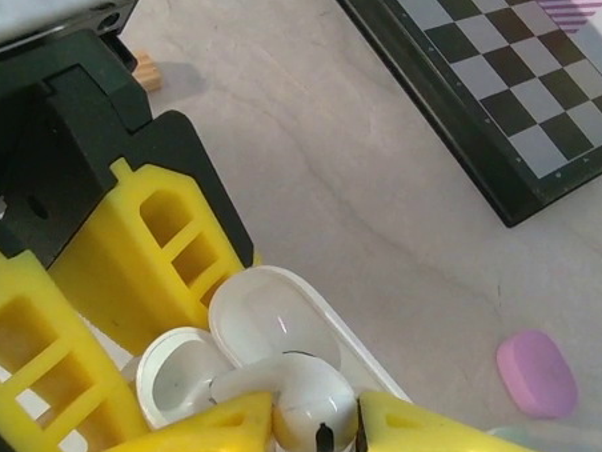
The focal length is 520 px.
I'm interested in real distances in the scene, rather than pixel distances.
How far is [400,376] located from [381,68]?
27.3 cm

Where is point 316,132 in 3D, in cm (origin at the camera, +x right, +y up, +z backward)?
(1.2, 7.4, -41.6)

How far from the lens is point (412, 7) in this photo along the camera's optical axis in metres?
0.456

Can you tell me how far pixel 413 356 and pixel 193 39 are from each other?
0.299m

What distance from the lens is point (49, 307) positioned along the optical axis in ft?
0.276

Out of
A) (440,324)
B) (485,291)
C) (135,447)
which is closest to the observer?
(135,447)

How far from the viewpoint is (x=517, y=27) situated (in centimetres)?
48.7

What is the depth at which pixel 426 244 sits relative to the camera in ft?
1.303

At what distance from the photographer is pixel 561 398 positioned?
34.1 centimetres

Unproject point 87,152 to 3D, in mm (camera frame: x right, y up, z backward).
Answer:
(-38, 13, -93)

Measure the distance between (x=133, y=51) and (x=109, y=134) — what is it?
0.323m

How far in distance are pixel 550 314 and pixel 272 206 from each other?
230mm

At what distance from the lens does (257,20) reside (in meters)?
0.455

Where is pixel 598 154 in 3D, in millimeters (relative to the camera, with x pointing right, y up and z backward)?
(252, 61, -437)

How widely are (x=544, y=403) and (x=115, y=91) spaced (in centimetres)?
33.7

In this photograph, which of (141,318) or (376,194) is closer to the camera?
(141,318)

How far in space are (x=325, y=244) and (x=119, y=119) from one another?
0.281 metres

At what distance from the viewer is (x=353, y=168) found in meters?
0.410

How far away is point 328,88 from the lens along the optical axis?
1.447 ft

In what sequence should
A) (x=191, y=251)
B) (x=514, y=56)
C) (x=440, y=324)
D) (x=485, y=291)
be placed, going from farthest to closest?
(x=514, y=56)
(x=485, y=291)
(x=440, y=324)
(x=191, y=251)

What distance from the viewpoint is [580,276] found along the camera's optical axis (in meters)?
0.425

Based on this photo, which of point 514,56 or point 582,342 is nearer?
point 582,342

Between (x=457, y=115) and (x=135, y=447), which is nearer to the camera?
(x=135, y=447)
